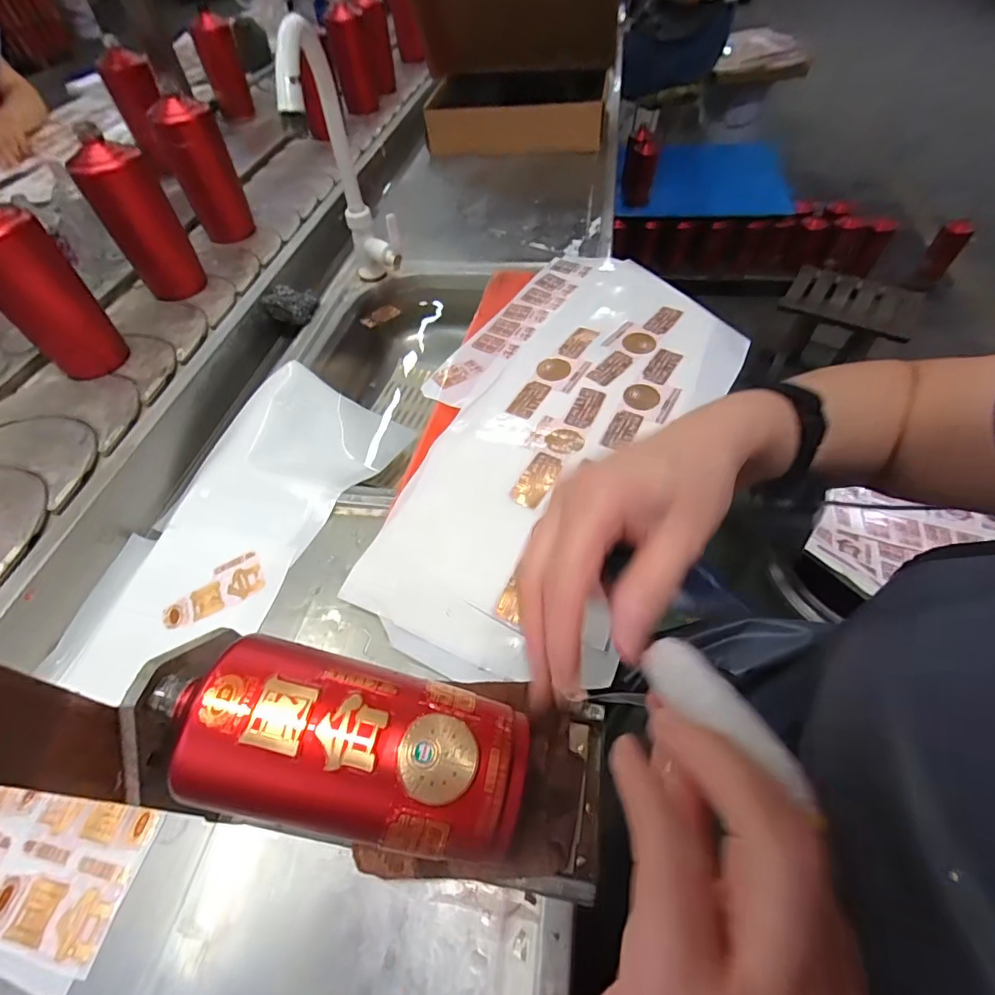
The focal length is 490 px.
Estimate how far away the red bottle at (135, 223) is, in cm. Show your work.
Endpoints: (79, 129), (193, 296)
Real size ≈ 26.5 cm
Apparent size = √((193 - 79)² + (296 - 129)²) = 202 px
Depth = focal length × real size / apparent size = 490 × 26.5 / 202 = 64.3 cm
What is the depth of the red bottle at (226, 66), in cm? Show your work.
Endpoints: (206, 10), (239, 121)
Real size ≈ 25.5 cm
Apparent size = √((239 - 206)² + (121 - 10)²) = 116 px
Depth = focal length × real size / apparent size = 490 × 25.5 / 116 = 107.7 cm
